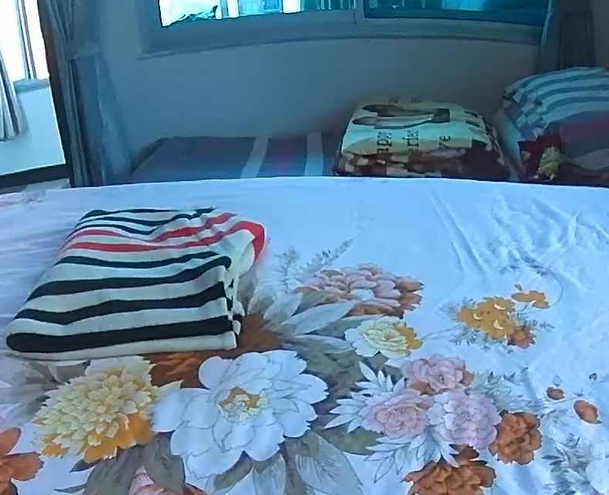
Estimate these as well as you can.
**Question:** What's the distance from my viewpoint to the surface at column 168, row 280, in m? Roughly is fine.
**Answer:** 0.52

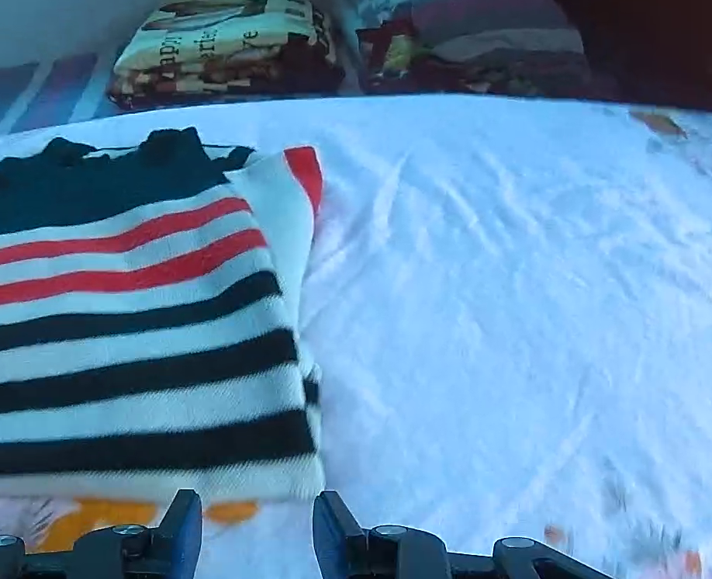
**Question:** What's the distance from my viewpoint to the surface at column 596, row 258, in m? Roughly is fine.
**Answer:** 0.34

